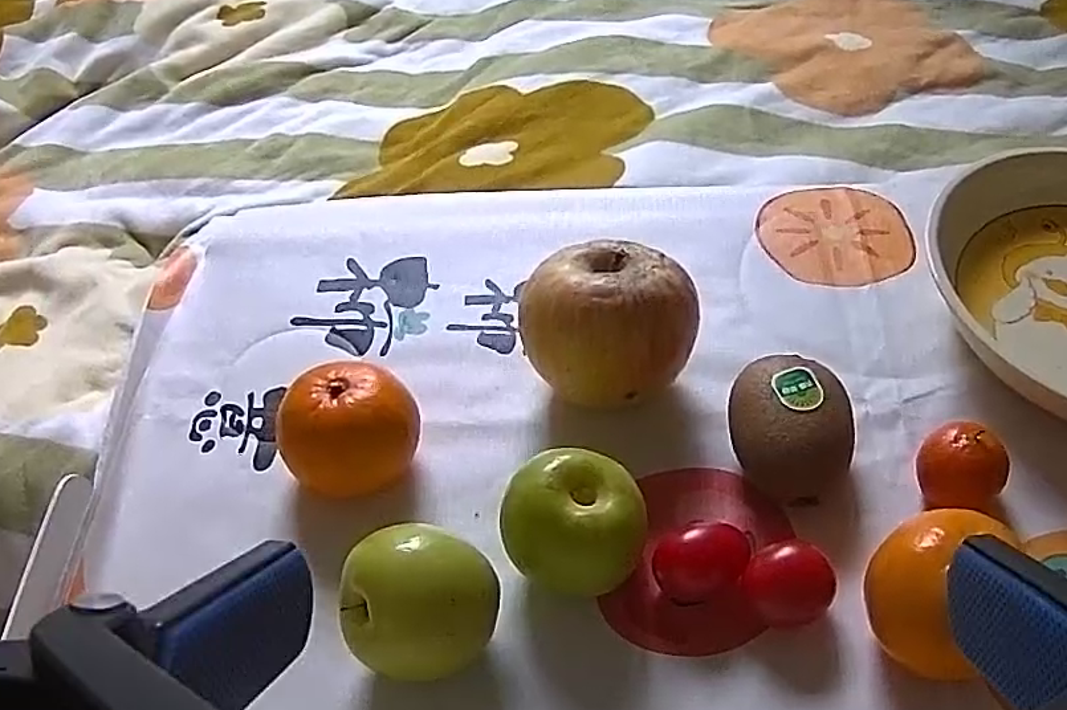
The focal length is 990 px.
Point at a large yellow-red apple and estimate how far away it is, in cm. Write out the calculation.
Position in the image: (610, 321)
Edge pixels: (520, 324), (699, 324)
Span in pixels = 699 - 520 = 179 px
True span ~ 7.2 cm
Distance from the camera = focal length * true span / span in pixels = 990 * 7.2 / 179 = 39.8 cm
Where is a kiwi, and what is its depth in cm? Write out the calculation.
Position in the image: (789, 427)
Edge pixels: (784, 355), (798, 504)
Span in pixels = sqrt((798 - 784)**2 + (504 - 355)**2) = 150 px
True span ~ 5.9 cm
Distance from the camera = focal length * true span / span in pixels = 990 * 5.9 / 150 = 38.9 cm
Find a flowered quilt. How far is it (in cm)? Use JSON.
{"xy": [514, 43], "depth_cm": 102.5}
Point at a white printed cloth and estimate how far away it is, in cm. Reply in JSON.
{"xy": [514, 705], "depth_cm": 32.3}
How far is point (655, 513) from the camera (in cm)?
38.1
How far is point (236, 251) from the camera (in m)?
0.505
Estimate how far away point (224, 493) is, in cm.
38.8
